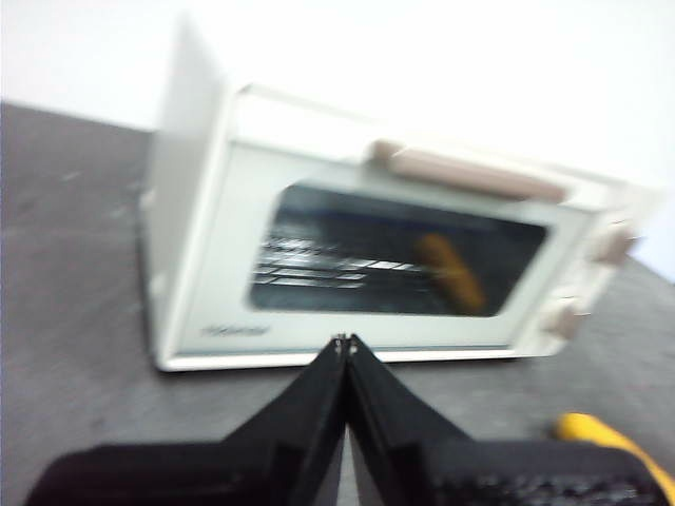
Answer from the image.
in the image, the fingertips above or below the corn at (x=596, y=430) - above
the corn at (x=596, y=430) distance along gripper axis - 20.4 cm
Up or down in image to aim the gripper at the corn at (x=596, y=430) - down
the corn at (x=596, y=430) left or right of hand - right
